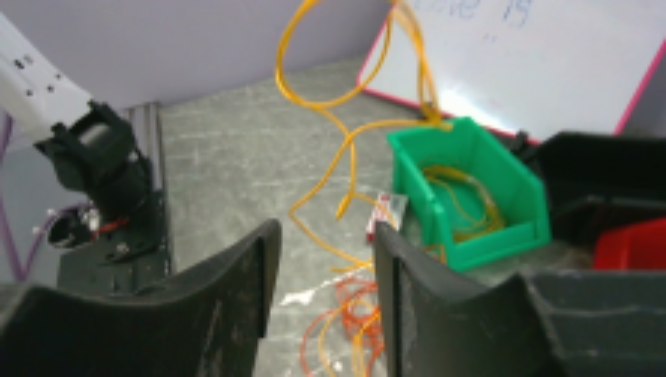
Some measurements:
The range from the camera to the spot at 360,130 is fifty-seven centimetres.
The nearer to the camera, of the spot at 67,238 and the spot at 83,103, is the spot at 83,103.
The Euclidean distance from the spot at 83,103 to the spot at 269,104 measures thirty-three centimetres.
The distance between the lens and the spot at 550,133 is forty-six centimetres.
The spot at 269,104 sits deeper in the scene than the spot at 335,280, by twenty-eight centimetres.
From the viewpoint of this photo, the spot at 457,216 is forty-three centimetres away.
